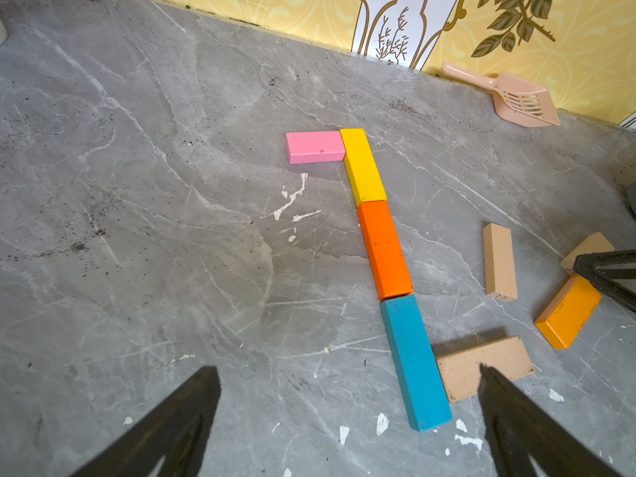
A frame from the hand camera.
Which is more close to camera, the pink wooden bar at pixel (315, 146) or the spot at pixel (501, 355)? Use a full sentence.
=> Depth-wise, of the pink wooden bar at pixel (315, 146) and the spot at pixel (501, 355), the nearer is the spot at pixel (501, 355).
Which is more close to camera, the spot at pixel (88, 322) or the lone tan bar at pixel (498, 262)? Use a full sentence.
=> Depth-wise, of the spot at pixel (88, 322) and the lone tan bar at pixel (498, 262), the nearer is the spot at pixel (88, 322).
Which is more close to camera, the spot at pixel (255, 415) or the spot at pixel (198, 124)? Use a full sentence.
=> Depth-wise, of the spot at pixel (255, 415) and the spot at pixel (198, 124), the nearer is the spot at pixel (255, 415).
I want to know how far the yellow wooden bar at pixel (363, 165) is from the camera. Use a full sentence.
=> The image puts the yellow wooden bar at pixel (363, 165) at a depth of 28.0cm.
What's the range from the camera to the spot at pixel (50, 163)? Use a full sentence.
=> The spot at pixel (50, 163) appears at a camera distance of 24.6cm.
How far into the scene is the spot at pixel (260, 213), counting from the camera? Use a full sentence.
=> The spot at pixel (260, 213) has a depth from the camera of 25.5cm.
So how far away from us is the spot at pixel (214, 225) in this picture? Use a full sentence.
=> The z-distance from the camera to the spot at pixel (214, 225) is 24.4cm.
